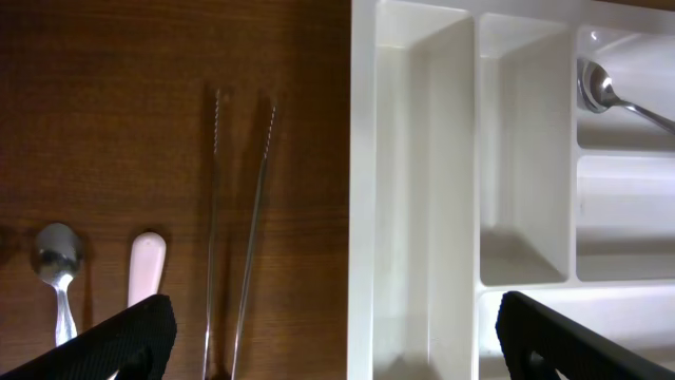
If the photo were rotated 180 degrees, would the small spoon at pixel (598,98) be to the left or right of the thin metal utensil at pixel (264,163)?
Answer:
Left.
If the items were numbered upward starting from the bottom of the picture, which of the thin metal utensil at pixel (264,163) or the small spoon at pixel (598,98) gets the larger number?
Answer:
The small spoon.
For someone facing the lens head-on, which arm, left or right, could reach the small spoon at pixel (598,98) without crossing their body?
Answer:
Left.
